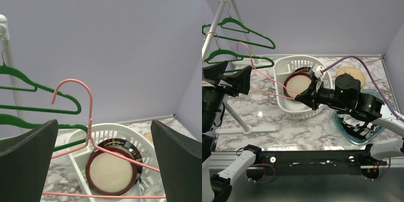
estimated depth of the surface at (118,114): 1.02 m
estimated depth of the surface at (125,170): 0.65 m
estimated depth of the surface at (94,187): 0.59 m
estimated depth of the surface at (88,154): 0.70 m
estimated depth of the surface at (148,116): 1.11 m
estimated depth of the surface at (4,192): 0.08 m
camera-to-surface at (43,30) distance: 0.65 m
